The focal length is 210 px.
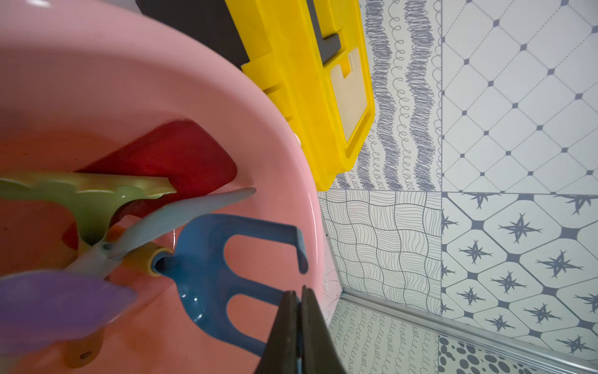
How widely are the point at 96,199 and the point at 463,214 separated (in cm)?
52.2

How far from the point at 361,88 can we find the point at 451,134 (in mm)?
200

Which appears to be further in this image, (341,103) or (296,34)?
(341,103)

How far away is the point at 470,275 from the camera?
1.519 feet

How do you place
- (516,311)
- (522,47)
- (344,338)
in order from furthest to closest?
(344,338) > (516,311) > (522,47)

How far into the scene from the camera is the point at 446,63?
30.6cm

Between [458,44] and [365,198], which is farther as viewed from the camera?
[365,198]

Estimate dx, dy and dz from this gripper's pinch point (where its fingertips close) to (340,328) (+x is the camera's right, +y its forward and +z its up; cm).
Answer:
(13.9, 56.0, -37.7)

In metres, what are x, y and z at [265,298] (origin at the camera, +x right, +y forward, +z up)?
(-0.015, 0.106, -0.055)

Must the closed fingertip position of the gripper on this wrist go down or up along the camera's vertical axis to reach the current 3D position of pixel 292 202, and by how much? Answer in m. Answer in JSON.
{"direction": "up", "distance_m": 0.037}

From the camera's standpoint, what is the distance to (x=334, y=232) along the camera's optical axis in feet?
2.007

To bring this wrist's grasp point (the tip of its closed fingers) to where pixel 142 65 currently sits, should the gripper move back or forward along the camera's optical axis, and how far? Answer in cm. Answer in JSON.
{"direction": "back", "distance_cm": 2.1}

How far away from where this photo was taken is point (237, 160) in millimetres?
158

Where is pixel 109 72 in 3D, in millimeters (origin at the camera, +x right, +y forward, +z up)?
(-65, 73, 36)

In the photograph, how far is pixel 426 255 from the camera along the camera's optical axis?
0.492 metres

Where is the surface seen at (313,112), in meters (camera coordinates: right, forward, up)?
(0.016, 0.186, 0.058)

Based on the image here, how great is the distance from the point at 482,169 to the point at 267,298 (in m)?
0.415

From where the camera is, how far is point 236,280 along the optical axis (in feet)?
0.369

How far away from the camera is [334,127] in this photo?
19.4 cm

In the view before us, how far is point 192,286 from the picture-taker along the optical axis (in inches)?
4.60

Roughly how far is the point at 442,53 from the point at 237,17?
0.302 m

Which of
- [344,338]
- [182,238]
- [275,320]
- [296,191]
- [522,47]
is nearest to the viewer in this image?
[275,320]

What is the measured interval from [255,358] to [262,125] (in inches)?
6.07

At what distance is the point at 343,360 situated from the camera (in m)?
0.585

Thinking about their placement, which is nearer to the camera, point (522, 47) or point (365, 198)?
point (522, 47)

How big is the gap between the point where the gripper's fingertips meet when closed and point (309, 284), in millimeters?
72

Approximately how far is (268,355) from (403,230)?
0.504m
